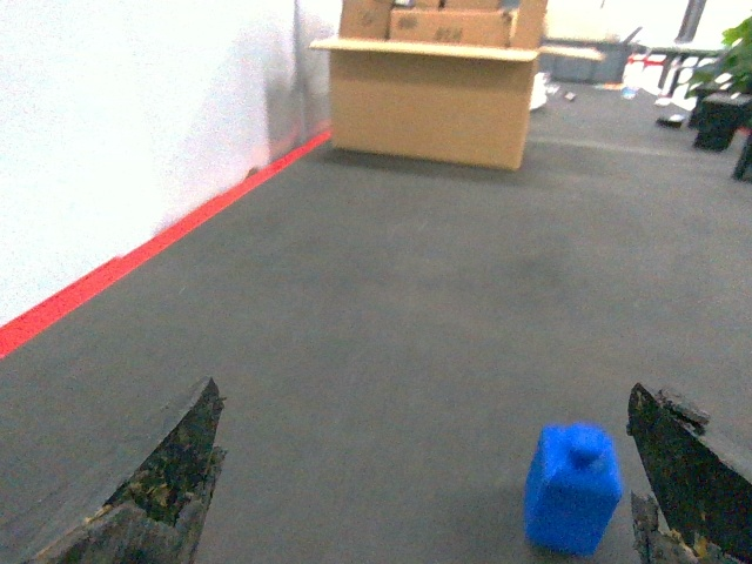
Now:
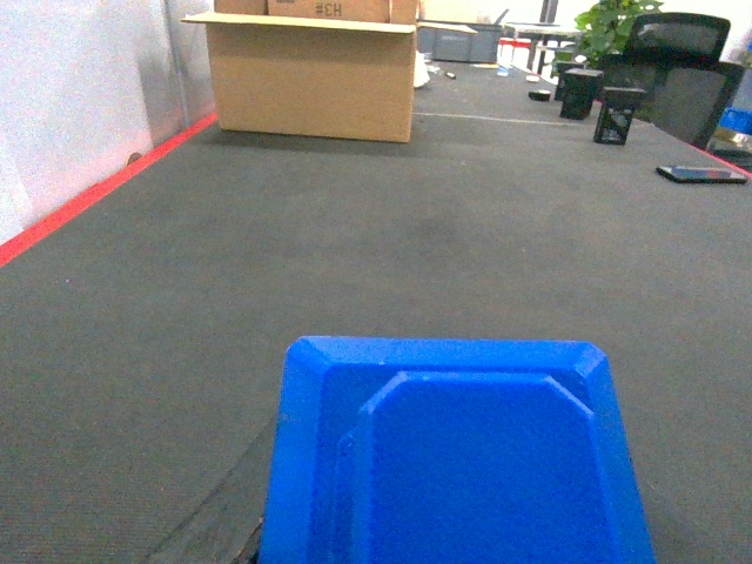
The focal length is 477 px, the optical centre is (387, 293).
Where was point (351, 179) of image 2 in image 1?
[455, 206]
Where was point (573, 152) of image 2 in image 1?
[706, 190]
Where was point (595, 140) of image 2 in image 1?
[734, 177]
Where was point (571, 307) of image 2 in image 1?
[689, 377]
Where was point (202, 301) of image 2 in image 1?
[296, 324]
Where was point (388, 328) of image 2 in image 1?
[477, 377]
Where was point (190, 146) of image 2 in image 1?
[303, 163]
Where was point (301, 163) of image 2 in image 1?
[406, 187]
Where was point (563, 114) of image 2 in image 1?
[697, 144]
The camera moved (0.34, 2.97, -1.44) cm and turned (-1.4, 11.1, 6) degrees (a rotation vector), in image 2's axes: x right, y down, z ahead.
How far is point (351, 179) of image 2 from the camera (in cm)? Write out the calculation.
Same point in image 1: (455, 206)
Lens distortion: small
Without the rotation = (455, 206) rotated by (1.4, -11.1, -6) degrees = (352, 193)
Parallax in y = 193 − 179 = 14 px
Pixels from centre = 193 − 293 = -100 px
Depth = (focal length × move down − pixels from centre × move ahead) ÷ parallax = (477 × 2.97 − (-100) × (-1.44)) ÷ 14 = (1416.69 − 144) ÷ 14 = 1272.69 ÷ 14 = 90.9 cm
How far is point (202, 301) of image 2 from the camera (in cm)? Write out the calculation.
Same point in image 1: (296, 324)
Lens distortion: small
Without the rotation = (296, 324) rotated by (1.4, -11.1, -6) degrees = (199, 329)
Parallax in y = 329 − 301 = 28 px
Pixels from centre = 329 − 293 = 36 px
Depth = (focal length × move down − pixels from centre × move ahead) ÷ parallax = (477 × 2.97 − 36 × (-1.44)) ÷ 28 = (1416.69 − (-51.84)) ÷ 28 = 1468.53 ÷ 28 = 52.4 cm
